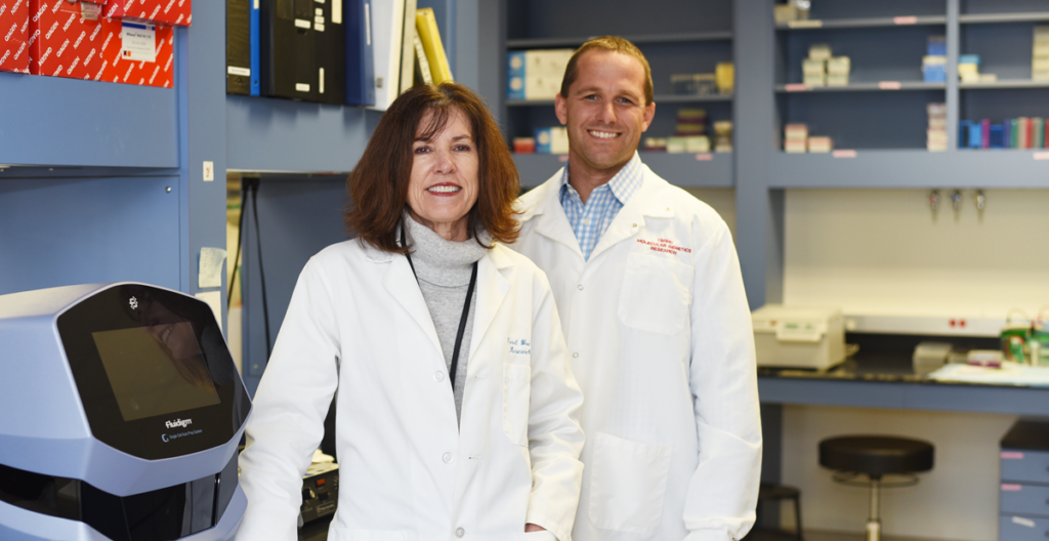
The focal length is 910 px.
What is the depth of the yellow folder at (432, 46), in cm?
218.4
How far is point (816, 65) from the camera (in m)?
4.36
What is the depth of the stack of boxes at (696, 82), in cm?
469.5
